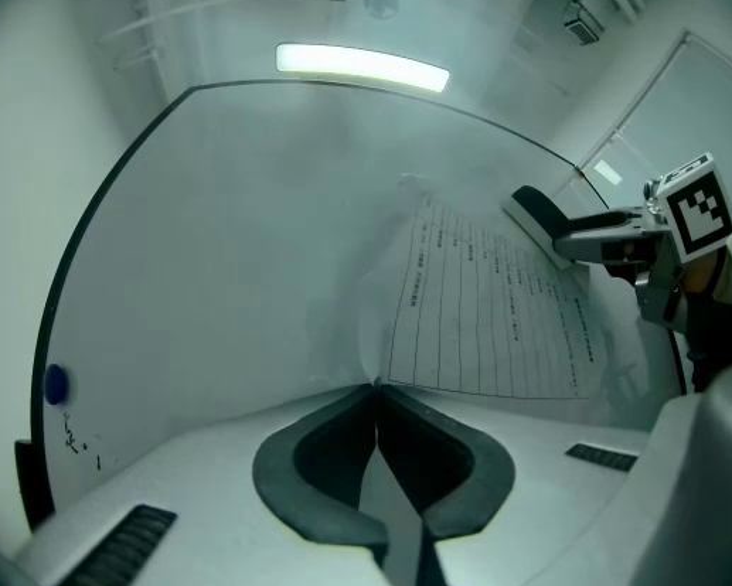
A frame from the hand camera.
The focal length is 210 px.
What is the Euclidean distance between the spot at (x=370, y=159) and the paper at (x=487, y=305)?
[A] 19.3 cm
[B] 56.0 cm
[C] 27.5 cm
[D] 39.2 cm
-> A
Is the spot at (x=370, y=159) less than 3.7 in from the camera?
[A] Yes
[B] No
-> B
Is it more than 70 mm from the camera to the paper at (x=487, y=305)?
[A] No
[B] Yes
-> B
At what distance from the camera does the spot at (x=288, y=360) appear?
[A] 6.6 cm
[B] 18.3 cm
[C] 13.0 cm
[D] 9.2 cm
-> C
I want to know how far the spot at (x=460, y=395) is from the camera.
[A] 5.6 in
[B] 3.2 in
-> A
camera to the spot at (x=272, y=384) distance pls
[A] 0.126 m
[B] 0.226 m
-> A
